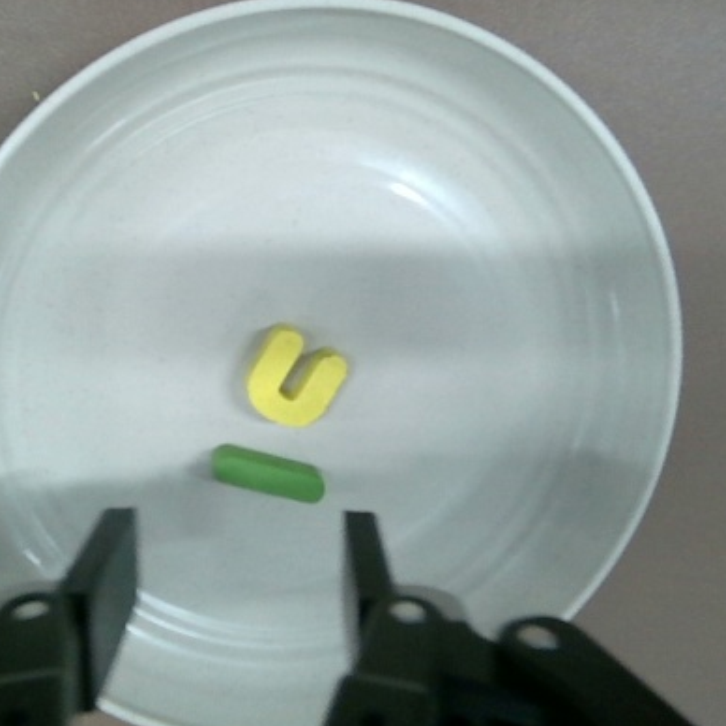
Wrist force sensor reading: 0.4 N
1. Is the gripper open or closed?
The gripper is open, with a wide gap between its fingers.
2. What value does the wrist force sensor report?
The wrist force sensor reports 0.4 N.
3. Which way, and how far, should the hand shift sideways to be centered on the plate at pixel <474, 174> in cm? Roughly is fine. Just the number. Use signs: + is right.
6
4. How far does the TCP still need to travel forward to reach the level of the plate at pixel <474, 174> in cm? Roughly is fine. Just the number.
4
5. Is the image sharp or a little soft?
A little soft.
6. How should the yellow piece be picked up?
Grip it gently by its sides.
